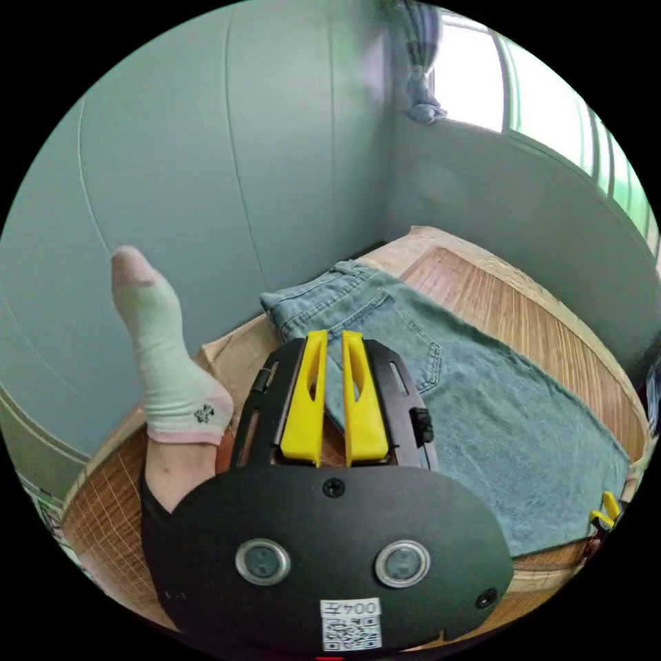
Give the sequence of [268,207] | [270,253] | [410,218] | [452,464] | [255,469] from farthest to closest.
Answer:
1. [410,218]
2. [270,253]
3. [268,207]
4. [452,464]
5. [255,469]

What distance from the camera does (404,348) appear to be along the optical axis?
309 mm

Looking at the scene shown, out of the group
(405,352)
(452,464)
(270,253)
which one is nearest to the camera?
(452,464)

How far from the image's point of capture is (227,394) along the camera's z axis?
9.98 inches

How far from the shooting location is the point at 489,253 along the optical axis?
1.880 ft

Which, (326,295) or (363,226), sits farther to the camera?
(363,226)

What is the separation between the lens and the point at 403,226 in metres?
1.401

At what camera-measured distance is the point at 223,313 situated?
100.0cm

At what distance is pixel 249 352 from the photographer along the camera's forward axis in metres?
0.312

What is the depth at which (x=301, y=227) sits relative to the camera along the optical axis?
1025 millimetres

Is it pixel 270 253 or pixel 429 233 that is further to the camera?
pixel 270 253

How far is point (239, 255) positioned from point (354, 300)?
0.809m

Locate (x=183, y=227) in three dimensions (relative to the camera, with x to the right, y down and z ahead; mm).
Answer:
(-619, -450, 591)

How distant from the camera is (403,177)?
1.090 meters

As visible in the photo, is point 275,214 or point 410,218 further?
point 410,218

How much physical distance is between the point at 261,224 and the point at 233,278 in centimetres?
31.4

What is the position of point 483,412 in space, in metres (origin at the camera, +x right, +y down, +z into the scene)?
(0.244, 0.122, 0.240)

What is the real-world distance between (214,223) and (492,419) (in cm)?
109.7

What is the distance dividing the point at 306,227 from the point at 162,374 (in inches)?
44.09

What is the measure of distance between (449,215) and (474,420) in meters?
1.408

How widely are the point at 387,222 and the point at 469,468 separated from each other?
5.796ft

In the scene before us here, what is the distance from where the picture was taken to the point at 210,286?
0.850m

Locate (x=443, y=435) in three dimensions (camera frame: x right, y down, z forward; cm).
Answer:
(16.0, 14.3, 23.0)
